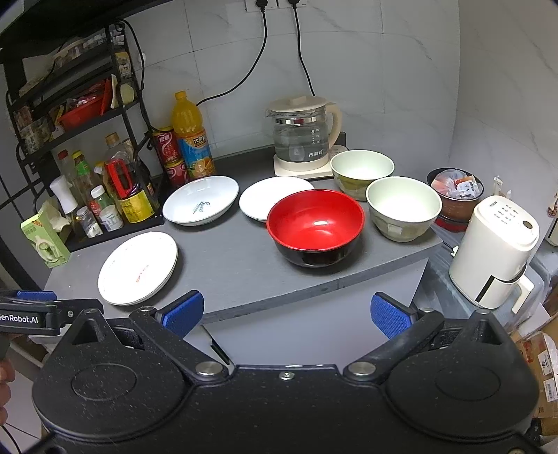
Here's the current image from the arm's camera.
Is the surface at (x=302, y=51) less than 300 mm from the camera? No.
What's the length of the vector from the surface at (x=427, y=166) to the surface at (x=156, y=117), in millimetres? 1024 mm.
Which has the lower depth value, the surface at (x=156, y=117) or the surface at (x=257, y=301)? The surface at (x=257, y=301).
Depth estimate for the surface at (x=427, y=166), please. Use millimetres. 960 mm.
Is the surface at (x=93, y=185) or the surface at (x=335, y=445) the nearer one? The surface at (x=335, y=445).
